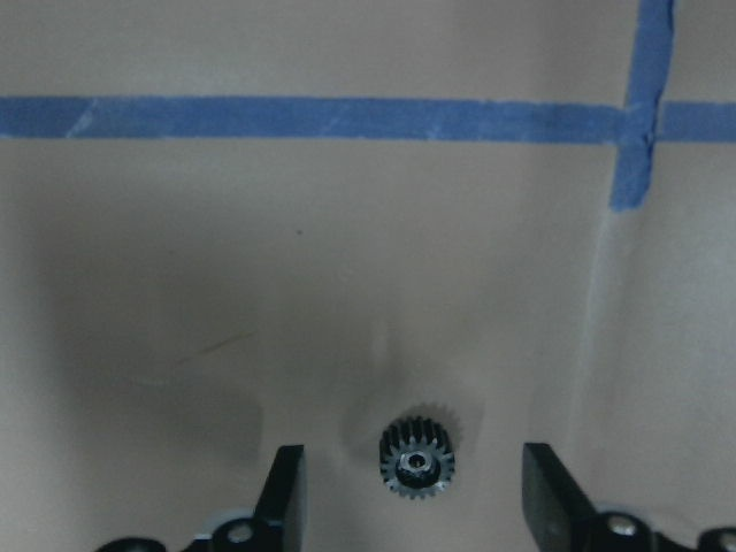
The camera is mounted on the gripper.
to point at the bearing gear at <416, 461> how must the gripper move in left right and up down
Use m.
0.001 to the right and 0.002 up
